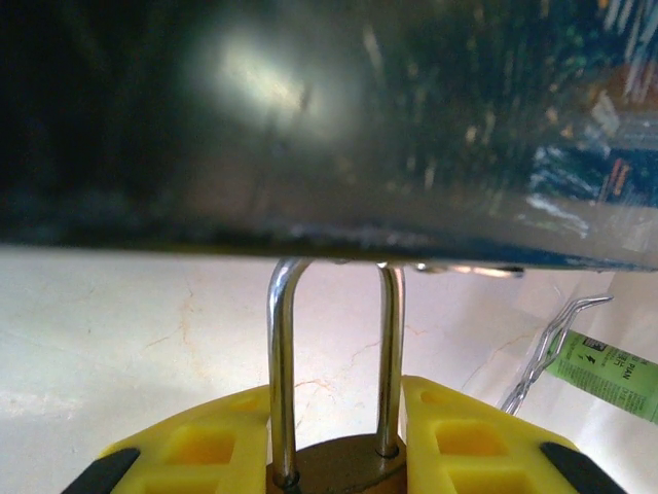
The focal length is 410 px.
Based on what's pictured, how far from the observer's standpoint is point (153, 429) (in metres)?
0.068

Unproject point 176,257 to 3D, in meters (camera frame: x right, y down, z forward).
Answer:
(-0.038, 0.003, 0.101)

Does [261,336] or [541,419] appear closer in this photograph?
[261,336]

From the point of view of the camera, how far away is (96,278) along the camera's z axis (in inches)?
3.69

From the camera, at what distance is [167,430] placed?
0.222ft

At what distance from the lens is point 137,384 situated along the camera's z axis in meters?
0.108

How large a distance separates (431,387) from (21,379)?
9.0 cm

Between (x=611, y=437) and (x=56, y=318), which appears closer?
(x=56, y=318)

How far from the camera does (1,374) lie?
86 millimetres

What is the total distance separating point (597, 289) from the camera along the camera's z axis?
46.7 centimetres

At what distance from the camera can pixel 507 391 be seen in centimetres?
33.9

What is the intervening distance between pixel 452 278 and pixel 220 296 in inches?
5.31

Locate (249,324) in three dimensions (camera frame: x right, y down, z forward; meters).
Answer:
(-0.026, 0.025, 0.129)

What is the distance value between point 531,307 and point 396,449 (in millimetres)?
283

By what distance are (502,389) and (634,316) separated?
0.348m

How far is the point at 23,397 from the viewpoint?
9.1 centimetres

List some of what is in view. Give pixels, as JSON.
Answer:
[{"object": "painted tin", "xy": [309, 124]}, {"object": "shackle", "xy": [280, 360]}]

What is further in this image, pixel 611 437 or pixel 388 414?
pixel 611 437
